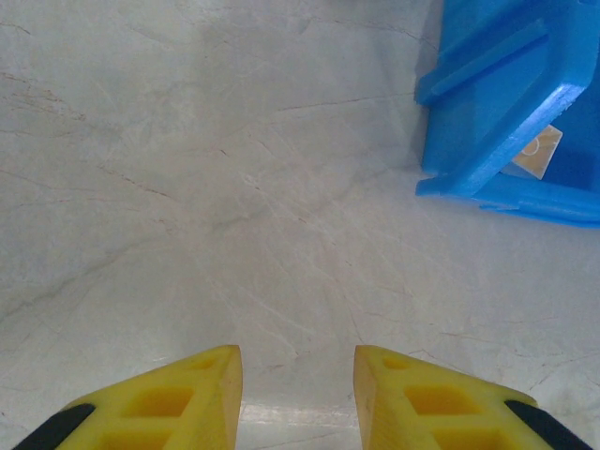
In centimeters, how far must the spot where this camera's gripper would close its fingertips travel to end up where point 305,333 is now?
13.2

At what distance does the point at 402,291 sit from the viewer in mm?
232

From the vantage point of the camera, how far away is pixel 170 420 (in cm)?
5.9

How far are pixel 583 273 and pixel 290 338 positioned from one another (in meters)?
0.211

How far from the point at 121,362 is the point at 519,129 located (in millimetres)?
223

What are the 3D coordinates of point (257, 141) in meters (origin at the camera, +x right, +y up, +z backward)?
(-0.022, 0.049, -0.213)

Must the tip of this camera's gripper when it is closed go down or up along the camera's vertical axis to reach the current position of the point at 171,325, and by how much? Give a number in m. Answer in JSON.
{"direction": "down", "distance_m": 0.021}

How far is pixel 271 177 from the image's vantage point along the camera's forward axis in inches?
8.46

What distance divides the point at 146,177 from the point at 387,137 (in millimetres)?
144

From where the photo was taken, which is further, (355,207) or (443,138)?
(355,207)

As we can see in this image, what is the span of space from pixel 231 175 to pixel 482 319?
187 millimetres

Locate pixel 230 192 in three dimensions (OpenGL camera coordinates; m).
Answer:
(-0.037, 0.019, -0.211)

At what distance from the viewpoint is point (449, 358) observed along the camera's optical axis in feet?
0.784

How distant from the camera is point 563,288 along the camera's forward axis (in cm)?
25.2

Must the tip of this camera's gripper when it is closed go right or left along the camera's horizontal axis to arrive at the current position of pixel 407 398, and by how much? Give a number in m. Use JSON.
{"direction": "right", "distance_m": 0.020}

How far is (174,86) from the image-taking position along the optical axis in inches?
8.03

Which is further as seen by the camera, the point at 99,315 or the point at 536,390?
the point at 536,390

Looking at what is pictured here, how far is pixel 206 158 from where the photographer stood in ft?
0.684

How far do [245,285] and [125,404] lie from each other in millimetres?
151

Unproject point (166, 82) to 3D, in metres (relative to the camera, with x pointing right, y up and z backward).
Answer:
(-0.071, 0.080, -0.203)

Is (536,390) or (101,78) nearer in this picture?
(101,78)

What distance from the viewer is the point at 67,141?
195 millimetres

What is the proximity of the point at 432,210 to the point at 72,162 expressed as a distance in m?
0.212

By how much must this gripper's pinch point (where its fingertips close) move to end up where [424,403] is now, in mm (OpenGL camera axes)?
(24, 1, 22)

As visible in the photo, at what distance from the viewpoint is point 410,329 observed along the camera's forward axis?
233 mm
